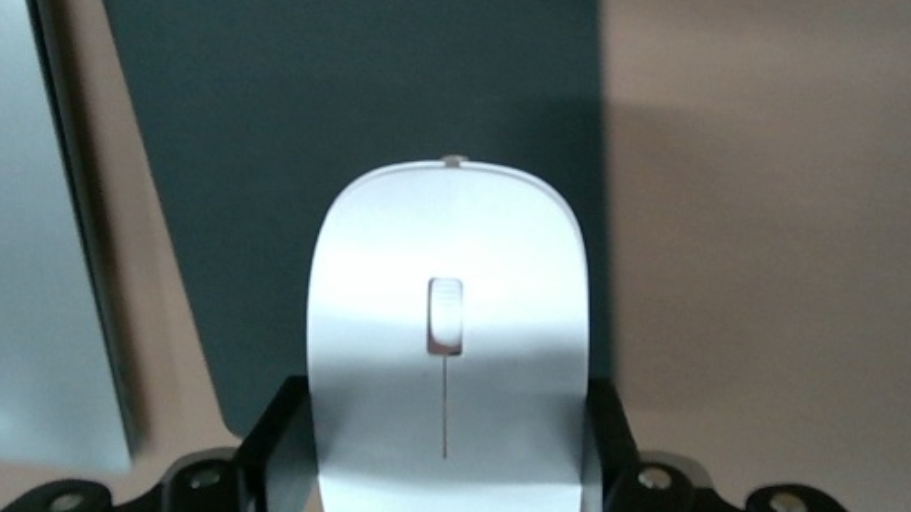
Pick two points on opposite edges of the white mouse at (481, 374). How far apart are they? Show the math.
True size ≈ 5.5 cm
Edge pixels: (309, 374), (587, 374)
Apparent size = 587 − 309 = 278 px
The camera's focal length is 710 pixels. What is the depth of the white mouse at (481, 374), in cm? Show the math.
Distance = focal length × true size / apparent size = 710 × 5.5 / 278 = 14.0 cm
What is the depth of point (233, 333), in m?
0.272
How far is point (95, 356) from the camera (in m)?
0.273
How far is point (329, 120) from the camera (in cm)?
23.3
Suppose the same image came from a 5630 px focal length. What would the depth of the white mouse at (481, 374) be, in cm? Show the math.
Distance = focal length × true size / apparent size = 5630 × 5.5 / 278 = 111.4 cm
